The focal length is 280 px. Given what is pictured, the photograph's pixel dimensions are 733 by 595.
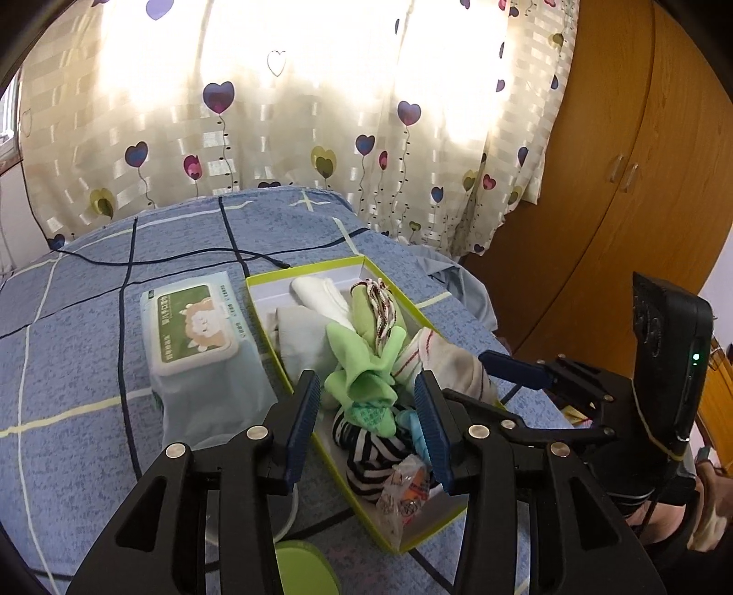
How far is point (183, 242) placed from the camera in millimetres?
352

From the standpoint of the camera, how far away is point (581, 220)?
0.659m

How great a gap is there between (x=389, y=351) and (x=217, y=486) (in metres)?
0.132

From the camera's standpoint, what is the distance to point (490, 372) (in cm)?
19.6

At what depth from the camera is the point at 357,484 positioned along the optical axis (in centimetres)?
17.5

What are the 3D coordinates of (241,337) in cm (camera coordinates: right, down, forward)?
(-8.7, 2.2, 18.6)

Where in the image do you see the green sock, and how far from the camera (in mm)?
(362, 366), 159 mm

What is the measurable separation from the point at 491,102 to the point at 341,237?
637 millimetres

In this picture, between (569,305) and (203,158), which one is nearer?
(203,158)

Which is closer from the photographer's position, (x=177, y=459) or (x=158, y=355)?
(x=177, y=459)

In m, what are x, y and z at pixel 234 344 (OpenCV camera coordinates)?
(-0.088, 0.026, 0.177)

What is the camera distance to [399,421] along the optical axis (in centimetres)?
18.3

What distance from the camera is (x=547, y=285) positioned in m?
0.818

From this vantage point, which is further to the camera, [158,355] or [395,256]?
[395,256]

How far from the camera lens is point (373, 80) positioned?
1.402 feet

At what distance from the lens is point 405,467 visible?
14.4 centimetres

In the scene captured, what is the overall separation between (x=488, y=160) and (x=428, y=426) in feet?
2.876

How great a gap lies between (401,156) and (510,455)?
73.1 centimetres
